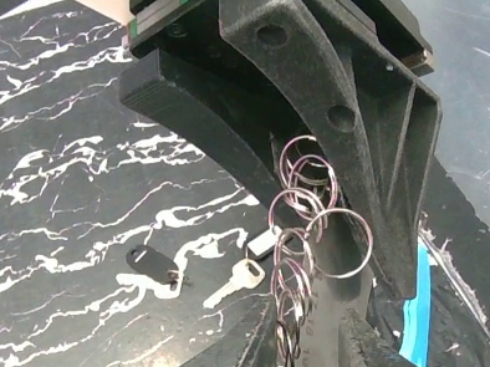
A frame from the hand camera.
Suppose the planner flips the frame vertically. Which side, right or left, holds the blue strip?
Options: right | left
right
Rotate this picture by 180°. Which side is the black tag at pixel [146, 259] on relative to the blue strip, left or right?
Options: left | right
right
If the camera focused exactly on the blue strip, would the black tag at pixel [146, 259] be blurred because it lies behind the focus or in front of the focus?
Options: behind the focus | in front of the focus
behind the focus
